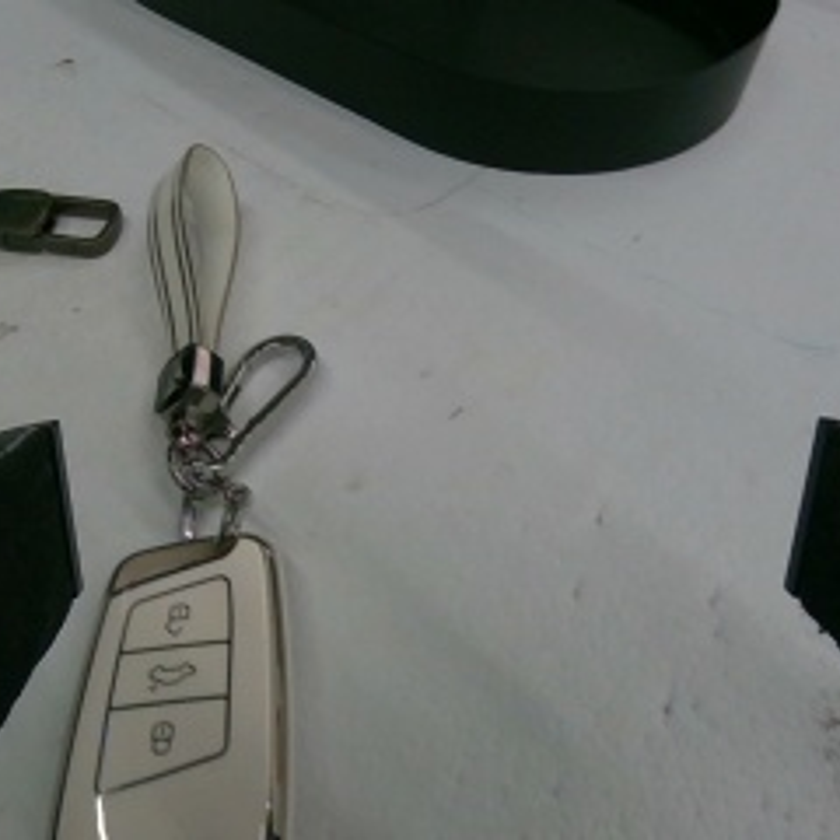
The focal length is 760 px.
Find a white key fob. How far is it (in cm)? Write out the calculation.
Position in the image: (176, 764)
Edge pixels: (85, 687), (285, 687)
Size in the image = 285 − 85 = 200 px
Actual size ≈ 3.6 cm
Distance = focal length × actual size / size in the image = 760 × 3.6 / 200 = 13.7 cm
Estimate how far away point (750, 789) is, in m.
0.137
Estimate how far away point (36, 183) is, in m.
0.250
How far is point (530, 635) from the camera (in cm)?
15.5
